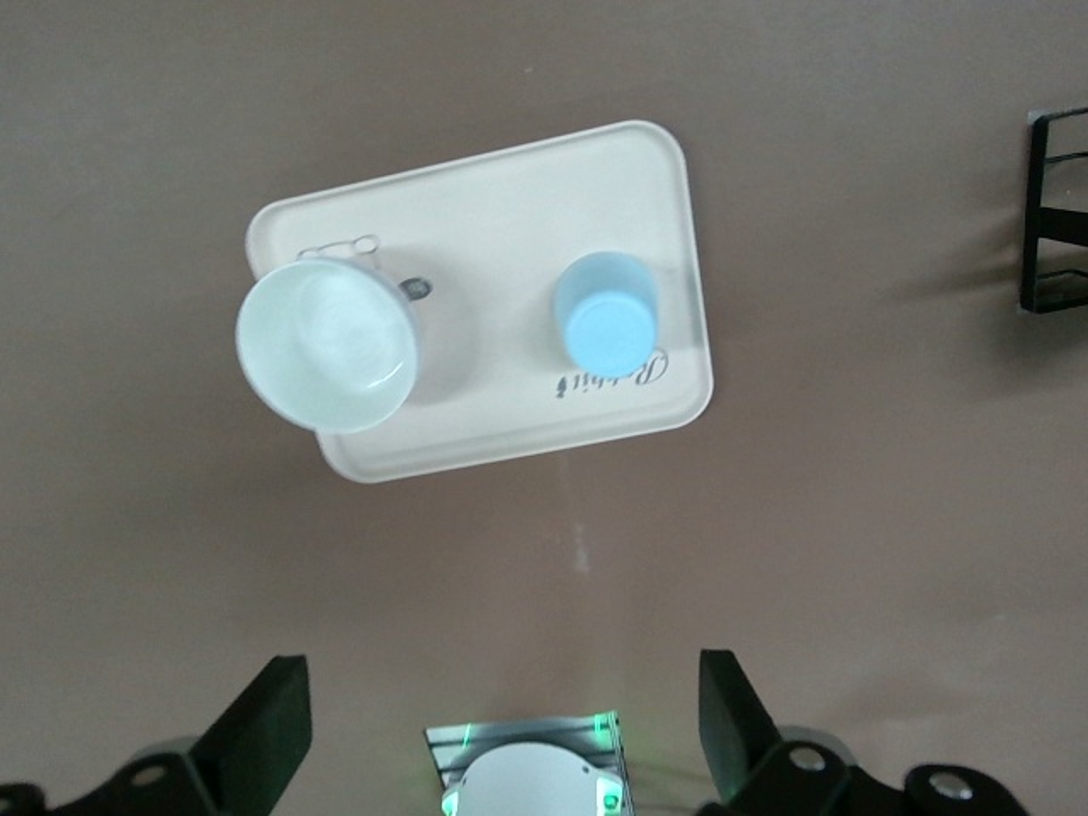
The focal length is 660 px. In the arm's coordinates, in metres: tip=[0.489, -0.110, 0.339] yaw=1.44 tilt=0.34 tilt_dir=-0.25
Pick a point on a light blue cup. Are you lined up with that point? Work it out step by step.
Light blue cup: pixel (606, 293)
Going straight down, the gripper lands at: (552, 306)
Error right in the image ≈ 0.035 m
Error up in the image ≈ 0.029 m
Image right, in the arm's axes = (cos(yaw), sin(yaw)) = (cos(1.44), sin(1.44)) = (0.130, 0.991)
Image up, in the arm's axes = (-sin(yaw), cos(yaw)) = (-0.991, 0.130)
Move = error right × image right + error up × image up = 0.035 × (0.130, 0.991) + 0.029 × (-0.991, 0.130) = (-0.024, 0.038) m
New position = tip + move = (0.489, -0.110) + (-0.024, 0.038) = (0.465, -0.072) m
Length of the move = √((-0.024)² + 0.038²) = 0.045 m
Lined up (within 0.02 m)? 0.045 ≥ 0.02, so no
